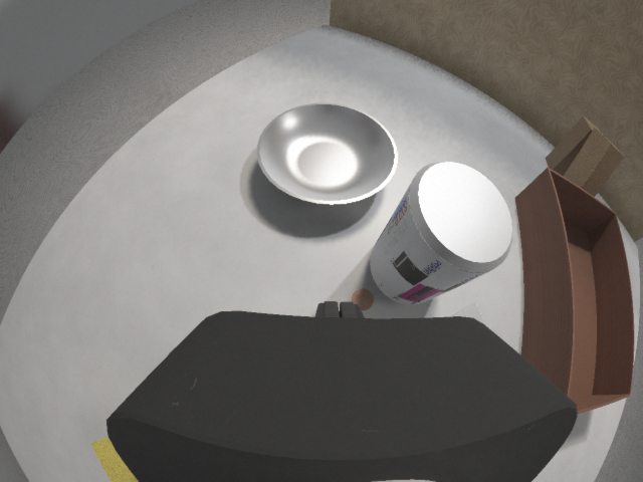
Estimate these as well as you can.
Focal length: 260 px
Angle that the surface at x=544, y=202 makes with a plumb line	0 degrees
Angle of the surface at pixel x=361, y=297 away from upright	90 degrees
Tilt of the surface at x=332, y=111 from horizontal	55 degrees
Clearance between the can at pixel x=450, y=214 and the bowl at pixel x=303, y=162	0.030m
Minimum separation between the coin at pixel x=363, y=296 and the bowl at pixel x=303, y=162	0.075m
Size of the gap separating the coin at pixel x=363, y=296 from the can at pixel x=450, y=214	0.008m
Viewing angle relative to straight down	23 degrees
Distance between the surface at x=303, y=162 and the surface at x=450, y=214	0.181m
